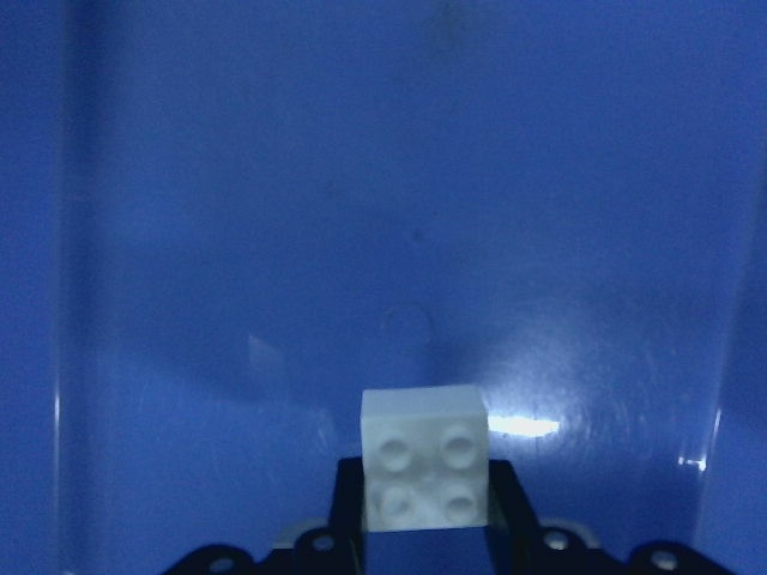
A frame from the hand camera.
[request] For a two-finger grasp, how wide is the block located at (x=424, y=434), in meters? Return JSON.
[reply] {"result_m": 0.030}
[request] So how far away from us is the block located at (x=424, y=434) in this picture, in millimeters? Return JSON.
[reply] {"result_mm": 134}
